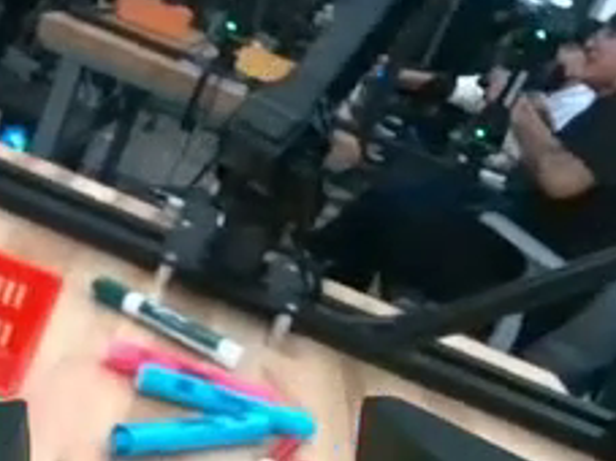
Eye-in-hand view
[request] What depth would a depth sensor at the camera report for the spot at (370, 348)?
[reply] about 756 millimetres
[request] How far from the camera would you say the spot at (137, 313) is?
[reply] about 627 millimetres
[request] Okay, the spot at (80, 381) versus the spot at (253, 177): which one's closer to the camera?
[reply] the spot at (80, 381)
[request] So how far is the spot at (232, 402) from the spot at (137, 313)?
[reply] about 121 millimetres
[request] At what distance from the camera does the spot at (232, 402) appear?
[reply] about 545 millimetres
[request] Let me know the depth of the spot at (20, 329).
[reply] about 495 millimetres
[request] I want to know how far the spot at (158, 229) is from the camera.
[reply] about 779 millimetres
